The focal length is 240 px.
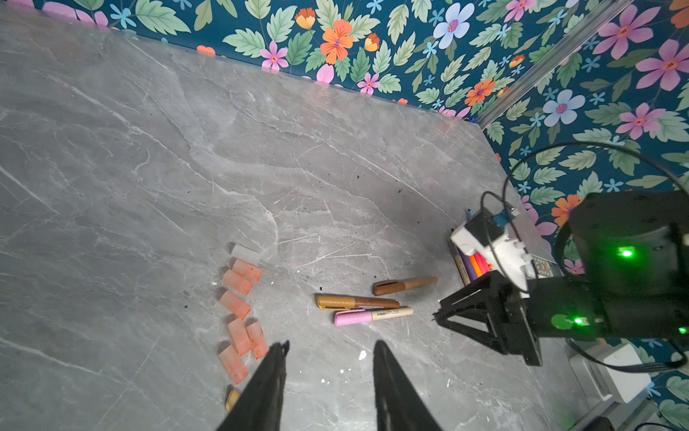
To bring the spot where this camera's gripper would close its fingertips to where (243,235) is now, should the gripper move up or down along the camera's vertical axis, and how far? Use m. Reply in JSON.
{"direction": "up", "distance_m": 0.029}

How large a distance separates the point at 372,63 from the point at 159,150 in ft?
1.608

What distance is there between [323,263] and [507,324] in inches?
9.01

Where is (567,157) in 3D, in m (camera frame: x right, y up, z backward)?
(0.645, 0.156, -0.653)

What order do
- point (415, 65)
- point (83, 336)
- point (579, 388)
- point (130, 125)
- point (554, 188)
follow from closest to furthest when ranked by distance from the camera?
point (83, 336)
point (130, 125)
point (579, 388)
point (415, 65)
point (554, 188)

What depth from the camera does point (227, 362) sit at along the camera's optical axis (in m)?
0.257

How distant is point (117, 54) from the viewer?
14.89 inches

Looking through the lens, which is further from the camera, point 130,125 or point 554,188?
point 554,188

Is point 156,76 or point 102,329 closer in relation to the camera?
point 102,329

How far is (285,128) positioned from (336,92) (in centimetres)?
19.2

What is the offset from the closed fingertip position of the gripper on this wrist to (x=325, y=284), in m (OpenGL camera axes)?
(-0.007, -0.039, -0.255)

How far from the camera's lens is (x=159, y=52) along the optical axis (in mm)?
413

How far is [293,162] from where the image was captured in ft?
1.388

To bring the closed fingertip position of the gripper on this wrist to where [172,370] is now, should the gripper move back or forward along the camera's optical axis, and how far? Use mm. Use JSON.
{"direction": "forward", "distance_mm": 151}

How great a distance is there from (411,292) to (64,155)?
0.506m

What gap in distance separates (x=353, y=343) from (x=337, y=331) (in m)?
0.027

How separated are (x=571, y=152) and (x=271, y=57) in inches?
31.53

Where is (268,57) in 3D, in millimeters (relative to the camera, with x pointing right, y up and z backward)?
(-131, 319, -510)

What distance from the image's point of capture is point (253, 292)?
30.7 cm

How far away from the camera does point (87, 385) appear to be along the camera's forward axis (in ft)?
0.713

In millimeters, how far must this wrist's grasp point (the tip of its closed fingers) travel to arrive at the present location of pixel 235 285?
230

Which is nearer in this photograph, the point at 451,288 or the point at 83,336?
the point at 83,336

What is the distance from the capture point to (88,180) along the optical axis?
0.288 metres

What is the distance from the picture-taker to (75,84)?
33.2cm

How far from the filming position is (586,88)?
62.0cm

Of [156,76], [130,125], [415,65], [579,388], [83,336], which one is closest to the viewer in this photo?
[83,336]

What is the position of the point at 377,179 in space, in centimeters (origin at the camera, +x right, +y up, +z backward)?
(9.5, 7.4, -49.0)
